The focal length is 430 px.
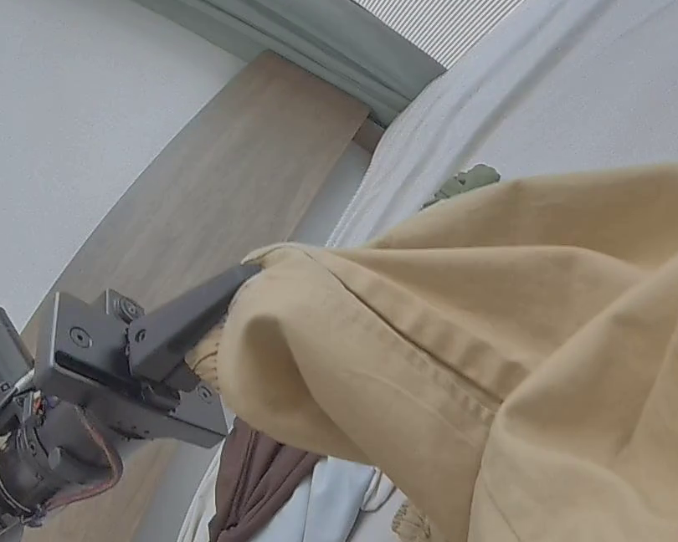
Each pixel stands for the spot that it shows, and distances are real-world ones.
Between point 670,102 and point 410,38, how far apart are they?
114.4 centimetres

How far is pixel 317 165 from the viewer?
4.000 ft

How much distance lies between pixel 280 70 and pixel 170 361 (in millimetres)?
1328

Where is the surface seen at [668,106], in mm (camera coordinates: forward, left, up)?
(264, -232, 131)

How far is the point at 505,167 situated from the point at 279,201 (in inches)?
29.51

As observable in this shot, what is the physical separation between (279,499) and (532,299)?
29.8 centimetres

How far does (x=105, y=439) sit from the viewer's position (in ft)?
0.563

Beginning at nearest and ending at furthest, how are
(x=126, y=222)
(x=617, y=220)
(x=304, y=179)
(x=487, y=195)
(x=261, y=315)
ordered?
(x=261, y=315)
(x=617, y=220)
(x=487, y=195)
(x=126, y=222)
(x=304, y=179)

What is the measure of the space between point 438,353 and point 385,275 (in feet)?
0.158

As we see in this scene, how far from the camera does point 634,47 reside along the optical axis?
13.76 inches

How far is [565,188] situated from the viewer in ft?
0.574

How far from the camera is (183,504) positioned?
75.0 cm

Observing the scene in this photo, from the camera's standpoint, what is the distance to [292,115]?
126.6cm

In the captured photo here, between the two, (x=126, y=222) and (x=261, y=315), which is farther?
(x=126, y=222)

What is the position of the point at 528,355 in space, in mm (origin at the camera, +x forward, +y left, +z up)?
(153, -72, -30)

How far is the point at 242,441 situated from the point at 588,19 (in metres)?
0.696

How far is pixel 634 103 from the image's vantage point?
0.304m

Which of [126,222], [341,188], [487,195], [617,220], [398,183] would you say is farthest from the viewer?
[341,188]

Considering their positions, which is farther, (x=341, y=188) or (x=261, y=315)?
(x=341, y=188)

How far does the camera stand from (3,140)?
94.0cm

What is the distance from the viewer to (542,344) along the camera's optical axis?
15.6cm

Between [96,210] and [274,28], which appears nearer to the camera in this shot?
[96,210]

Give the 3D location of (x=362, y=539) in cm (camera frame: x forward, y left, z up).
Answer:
(28.3, -1.6, -19.8)
